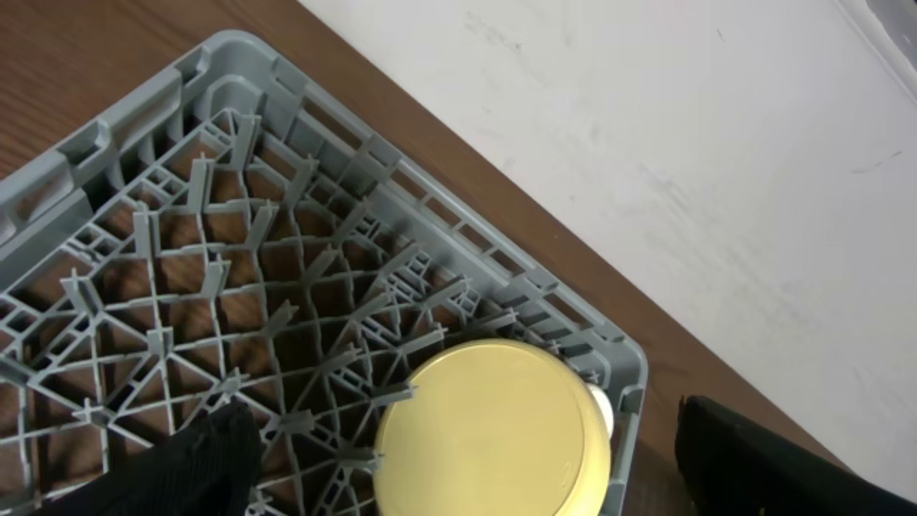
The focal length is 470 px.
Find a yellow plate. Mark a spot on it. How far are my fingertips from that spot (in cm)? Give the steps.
Where the fingertips would meet: pixel (457, 423), depth: about 9.5 cm
Yellow plate: pixel (495, 449), depth: about 33.3 cm
Forward = object depth - fingertip depth = 33.3 - 9.5 = 23.8 cm
Right of the fingertips: about 2.4 cm
Down from the fingertips: about 10.3 cm
Straight-line distance = sqrt(forward^2 + right^2 + down^2) = sqrt(23.8^2 + 2.4^2 + 10.3^2) = 26.0 cm
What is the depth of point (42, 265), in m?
0.321
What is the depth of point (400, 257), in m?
0.456
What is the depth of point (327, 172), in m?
0.453
